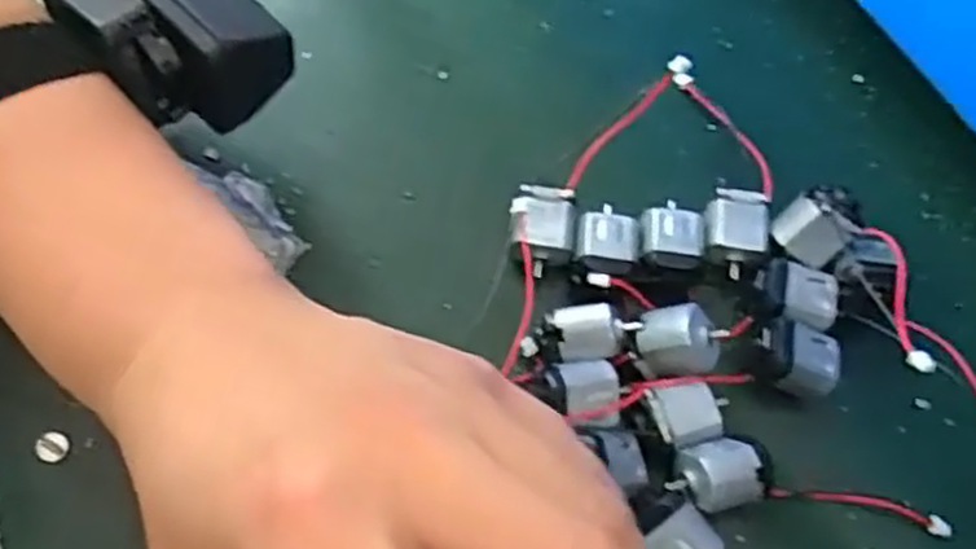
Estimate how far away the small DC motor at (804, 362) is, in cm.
26.8
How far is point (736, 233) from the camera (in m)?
0.28
